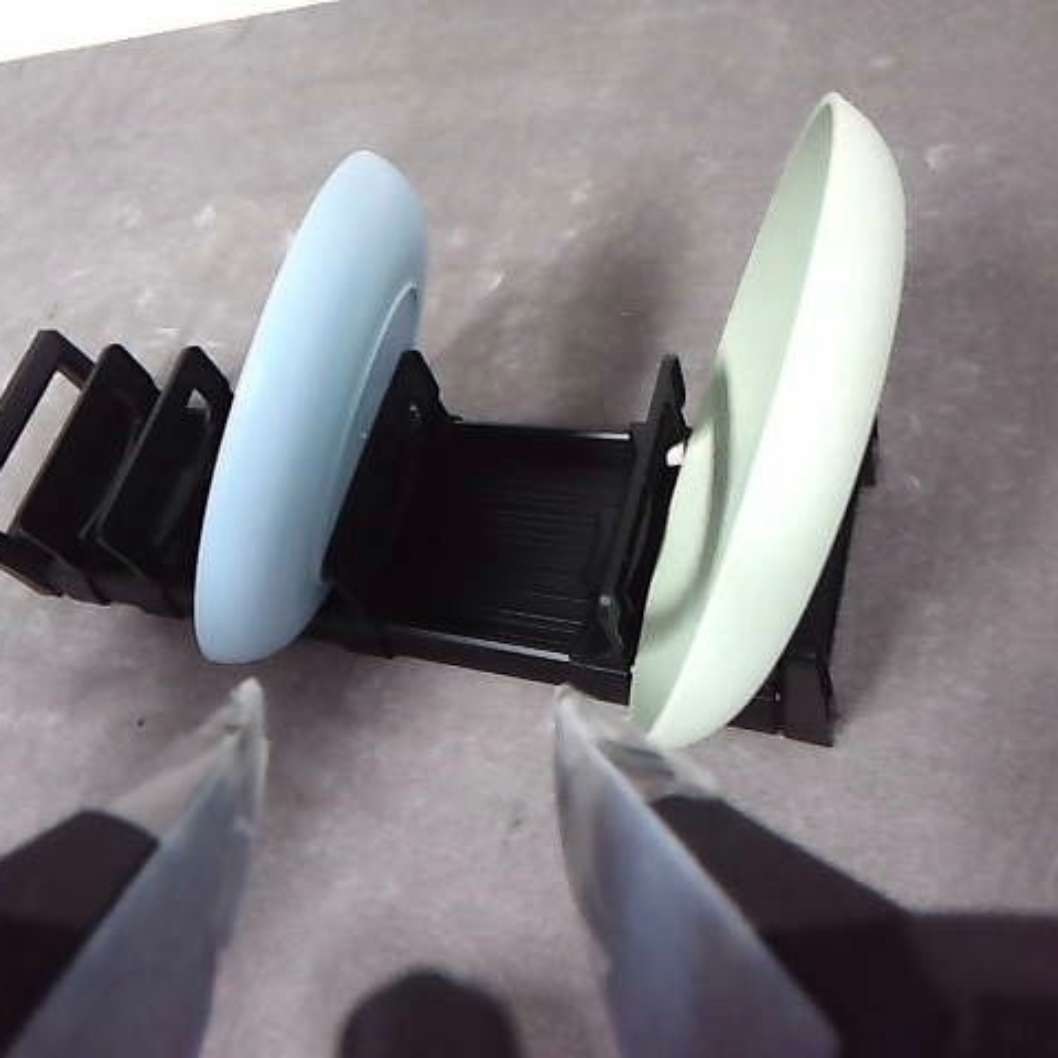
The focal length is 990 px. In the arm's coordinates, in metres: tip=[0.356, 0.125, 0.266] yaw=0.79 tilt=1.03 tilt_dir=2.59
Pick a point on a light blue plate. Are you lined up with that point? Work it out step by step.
Light blue plate: at (340, 314)
Spot straight below the gripper: (673, 1029)
Offset right in the picture ≈ -0.048 m
Offset up in the picture ≈ 0.169 m
Picture right, in the arm's axes = (cos(yaw), sin(yaw)) = (cos(0.79), sin(0.79)) = (0.704, 0.710)
Picture up, in the arm's axes = (-sin(yaw), cos(yaw)) = (-0.710, 0.704)
Move = offset right × picture right + offset up × picture up = -0.048 × (0.704, 0.710) + 0.169 × (-0.710, 0.704) = (-0.154, 0.085) m
Target = tip + move = (0.356, 0.125) + (-0.154, 0.085) = (0.202, 0.210) m
Distance to move = √((-0.154)² + 0.085²) = 0.176 m
Lined up (within 0.02 m)? 0.176 ≥ 0.02, so no
